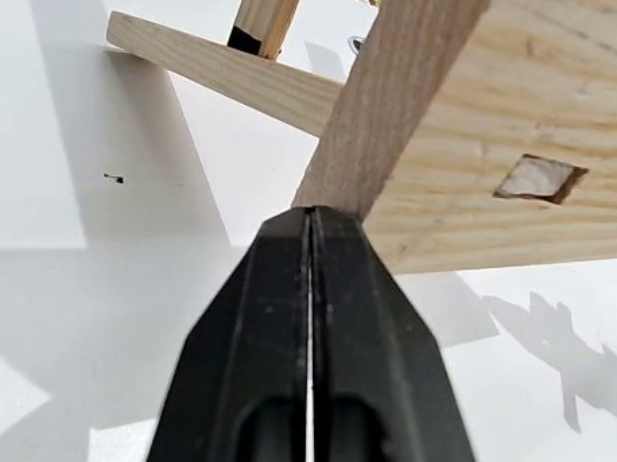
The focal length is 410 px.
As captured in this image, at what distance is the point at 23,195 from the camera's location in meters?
0.17

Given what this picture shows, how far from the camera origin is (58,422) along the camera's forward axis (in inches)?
5.57

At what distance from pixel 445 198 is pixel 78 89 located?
213mm

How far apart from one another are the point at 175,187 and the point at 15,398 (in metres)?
0.11

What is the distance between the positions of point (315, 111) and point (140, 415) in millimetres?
127

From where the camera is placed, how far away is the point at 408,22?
77 millimetres

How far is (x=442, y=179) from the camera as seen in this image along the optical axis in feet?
0.29

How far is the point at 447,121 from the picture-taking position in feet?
0.26

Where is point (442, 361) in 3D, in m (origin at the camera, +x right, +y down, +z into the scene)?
(0.020, 0.019, 0.061)

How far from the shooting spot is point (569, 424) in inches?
10.56

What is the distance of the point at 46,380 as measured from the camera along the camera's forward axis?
0.478ft

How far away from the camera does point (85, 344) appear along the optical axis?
0.518 ft

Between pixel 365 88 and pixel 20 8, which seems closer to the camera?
pixel 365 88

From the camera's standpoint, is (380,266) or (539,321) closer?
(380,266)

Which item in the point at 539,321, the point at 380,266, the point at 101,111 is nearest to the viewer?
the point at 380,266

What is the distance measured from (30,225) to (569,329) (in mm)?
371

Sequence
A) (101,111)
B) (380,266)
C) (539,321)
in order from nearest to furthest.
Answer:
1. (380,266)
2. (101,111)
3. (539,321)

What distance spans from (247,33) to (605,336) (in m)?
0.37

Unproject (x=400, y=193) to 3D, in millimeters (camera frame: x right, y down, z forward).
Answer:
(20, -8, 88)

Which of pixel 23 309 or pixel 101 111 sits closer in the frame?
pixel 23 309

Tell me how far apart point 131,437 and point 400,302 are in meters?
0.13

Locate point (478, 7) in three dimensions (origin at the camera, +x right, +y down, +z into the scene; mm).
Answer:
(29, -38, 67)

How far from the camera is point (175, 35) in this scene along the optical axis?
7.25 inches
